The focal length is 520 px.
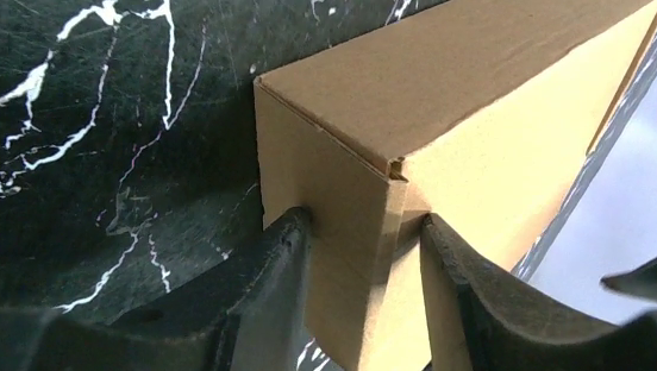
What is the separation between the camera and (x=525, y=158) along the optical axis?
182mm

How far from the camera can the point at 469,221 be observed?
0.17 meters

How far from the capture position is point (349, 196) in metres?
0.13

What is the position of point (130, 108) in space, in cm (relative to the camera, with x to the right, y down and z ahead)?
(-4.4, -1.7, 11.8)

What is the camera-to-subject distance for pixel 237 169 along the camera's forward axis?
154 millimetres

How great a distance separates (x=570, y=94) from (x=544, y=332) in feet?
0.46

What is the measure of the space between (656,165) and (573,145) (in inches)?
20.44

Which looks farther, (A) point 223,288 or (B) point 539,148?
(B) point 539,148

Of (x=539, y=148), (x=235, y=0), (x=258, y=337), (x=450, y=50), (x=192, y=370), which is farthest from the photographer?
(x=539, y=148)

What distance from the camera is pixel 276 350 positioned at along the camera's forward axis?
0.10m

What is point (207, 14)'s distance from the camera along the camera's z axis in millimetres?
118

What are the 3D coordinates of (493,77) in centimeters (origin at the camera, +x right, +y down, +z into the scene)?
(4.7, -3.1, 14.2)

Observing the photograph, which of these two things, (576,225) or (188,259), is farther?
(576,225)

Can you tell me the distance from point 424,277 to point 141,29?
86 millimetres

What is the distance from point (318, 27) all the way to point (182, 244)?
74 millimetres

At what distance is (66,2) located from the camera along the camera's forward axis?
0.10 meters

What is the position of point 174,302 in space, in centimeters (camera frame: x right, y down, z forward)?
(-2.4, 1.8, 8.5)

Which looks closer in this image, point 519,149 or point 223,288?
point 223,288

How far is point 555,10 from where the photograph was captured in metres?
0.18

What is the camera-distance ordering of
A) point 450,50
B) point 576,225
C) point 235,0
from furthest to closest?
1. point 576,225
2. point 450,50
3. point 235,0

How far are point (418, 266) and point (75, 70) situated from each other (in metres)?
0.10

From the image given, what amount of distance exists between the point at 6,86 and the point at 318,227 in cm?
8.1

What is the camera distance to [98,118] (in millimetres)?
113
